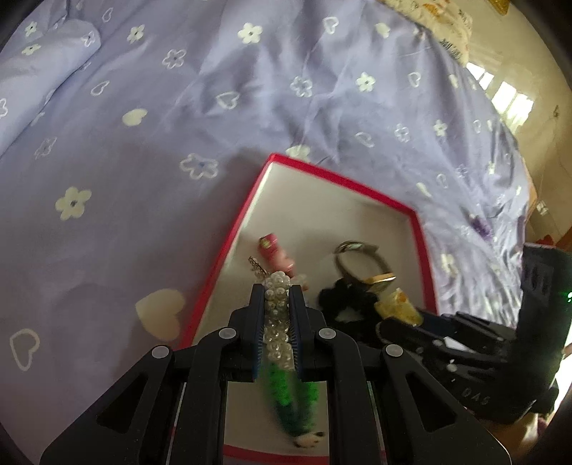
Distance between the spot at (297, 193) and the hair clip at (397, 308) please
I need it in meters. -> 0.16
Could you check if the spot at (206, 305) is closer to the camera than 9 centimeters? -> No.
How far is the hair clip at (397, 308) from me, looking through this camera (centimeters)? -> 15
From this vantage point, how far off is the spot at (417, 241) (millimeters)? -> 239
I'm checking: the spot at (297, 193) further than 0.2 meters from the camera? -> Yes.
